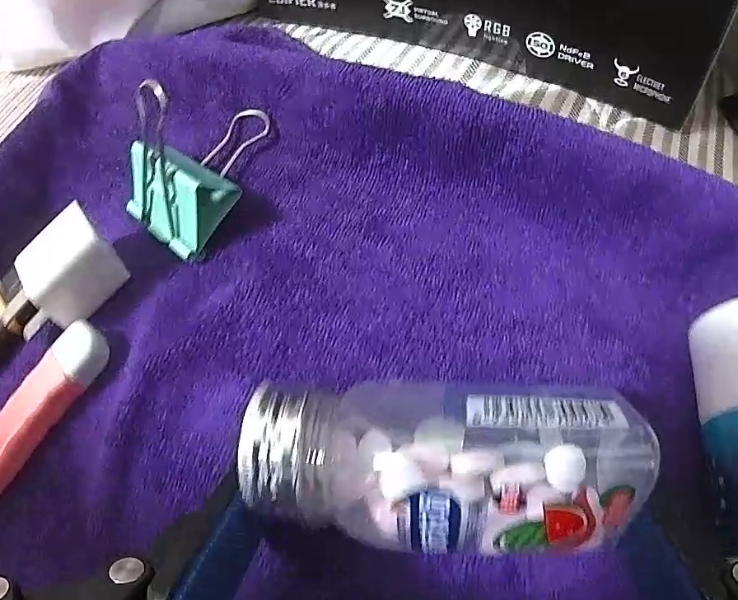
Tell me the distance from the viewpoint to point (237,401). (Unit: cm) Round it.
About 13 centimetres
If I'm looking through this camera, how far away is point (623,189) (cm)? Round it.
About 12 centimetres
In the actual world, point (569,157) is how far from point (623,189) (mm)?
About 17 millimetres
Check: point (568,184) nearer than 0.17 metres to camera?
Yes
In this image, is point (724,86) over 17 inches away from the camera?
No
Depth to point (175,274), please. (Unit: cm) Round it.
About 15 centimetres
